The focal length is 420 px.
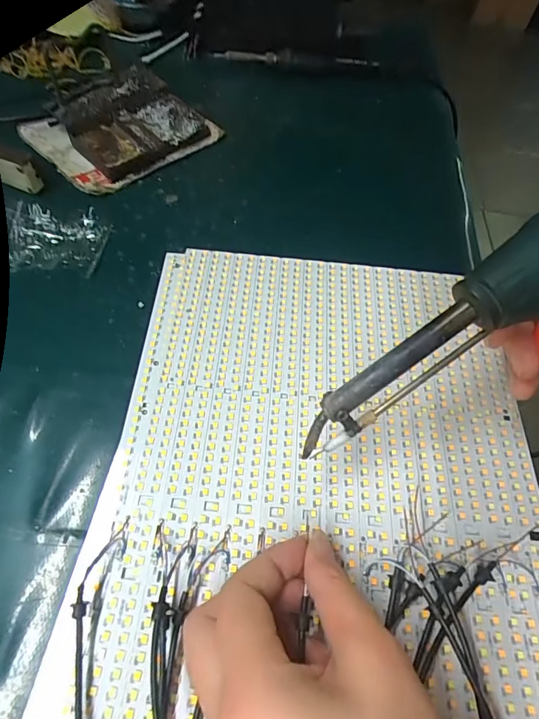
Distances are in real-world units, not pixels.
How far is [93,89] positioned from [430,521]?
0.44m

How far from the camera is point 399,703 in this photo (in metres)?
0.14

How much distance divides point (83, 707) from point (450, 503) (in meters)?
0.21

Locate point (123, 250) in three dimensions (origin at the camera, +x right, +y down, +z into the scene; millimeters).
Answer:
(-113, -84, 323)

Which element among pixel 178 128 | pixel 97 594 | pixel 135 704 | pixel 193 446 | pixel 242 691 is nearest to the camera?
pixel 242 691

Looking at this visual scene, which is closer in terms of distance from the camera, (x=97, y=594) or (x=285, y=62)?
(x=97, y=594)

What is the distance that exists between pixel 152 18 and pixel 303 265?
1.154 ft

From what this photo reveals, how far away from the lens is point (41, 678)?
19.0cm

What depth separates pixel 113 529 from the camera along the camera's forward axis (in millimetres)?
222

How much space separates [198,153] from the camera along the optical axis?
0.39 meters

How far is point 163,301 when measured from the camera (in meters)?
0.30

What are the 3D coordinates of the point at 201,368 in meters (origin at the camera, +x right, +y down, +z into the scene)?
(-0.045, 0.006, 0.273)

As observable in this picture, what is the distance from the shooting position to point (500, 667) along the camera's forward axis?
0.658ft

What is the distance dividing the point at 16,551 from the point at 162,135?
0.35 metres

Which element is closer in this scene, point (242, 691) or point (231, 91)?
point (242, 691)

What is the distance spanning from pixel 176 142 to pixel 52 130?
0.372 feet

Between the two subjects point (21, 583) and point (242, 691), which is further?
point (21, 583)

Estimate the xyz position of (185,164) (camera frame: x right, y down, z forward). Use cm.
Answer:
(-7.6, -17.5, 37.7)

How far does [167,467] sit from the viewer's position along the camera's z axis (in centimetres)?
23.9

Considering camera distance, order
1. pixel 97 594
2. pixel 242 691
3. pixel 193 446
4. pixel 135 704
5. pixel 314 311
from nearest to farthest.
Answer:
pixel 242 691
pixel 135 704
pixel 97 594
pixel 193 446
pixel 314 311

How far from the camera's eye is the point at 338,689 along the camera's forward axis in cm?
14.1

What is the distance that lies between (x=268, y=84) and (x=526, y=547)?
481 millimetres

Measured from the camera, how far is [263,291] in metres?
0.31
